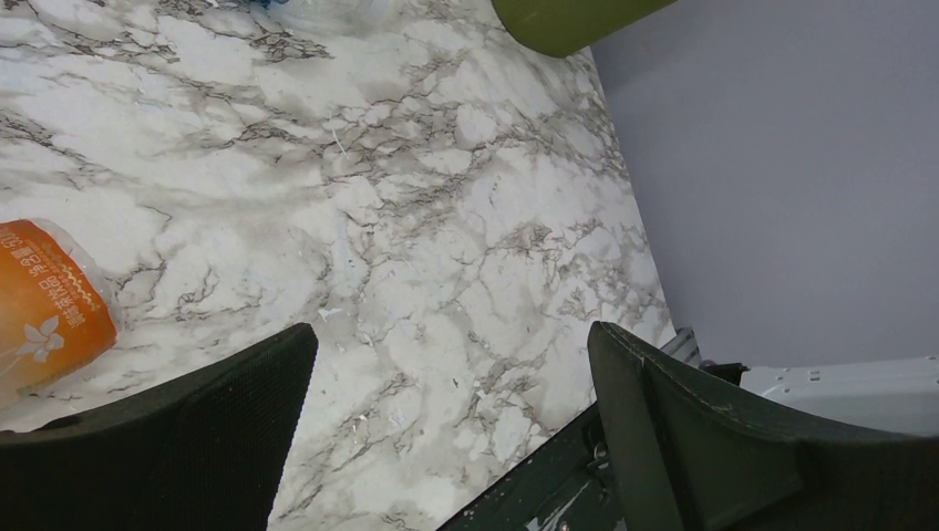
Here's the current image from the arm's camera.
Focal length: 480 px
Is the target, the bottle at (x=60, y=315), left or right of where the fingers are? left
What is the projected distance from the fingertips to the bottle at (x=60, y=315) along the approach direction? 2.0 cm
